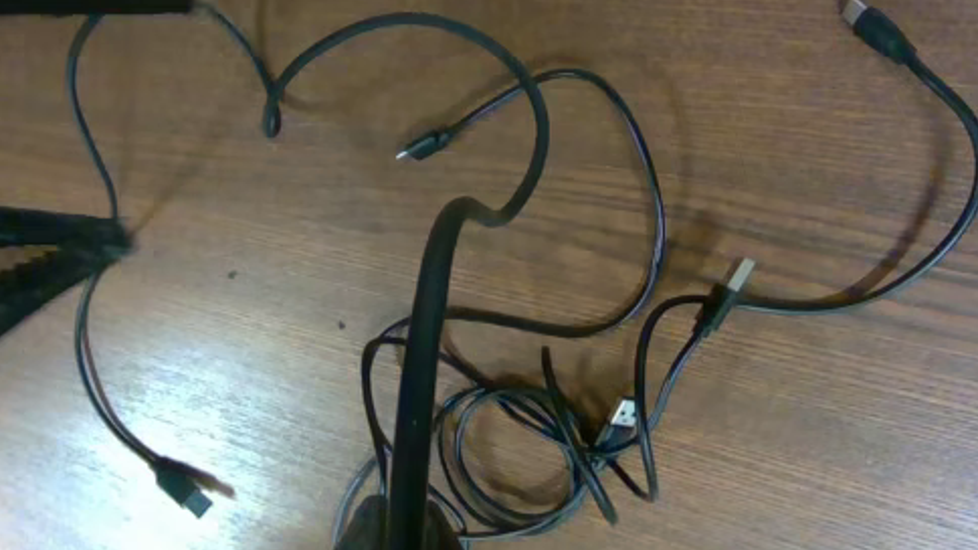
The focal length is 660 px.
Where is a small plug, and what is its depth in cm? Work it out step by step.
Position in the image: (871, 25)
Endpoints: (846, 5), (912, 58)
Size in pixels = sqrt((912 - 846)^2 + (58 - 5)^2) = 85 px
True size: about 2.9 cm
Depth = focal length * true size / size in pixels = 660 * 2.9 / 85 = 22.5 cm
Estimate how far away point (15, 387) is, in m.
0.442
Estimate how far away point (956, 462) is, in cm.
23.6
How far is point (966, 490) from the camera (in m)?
0.237
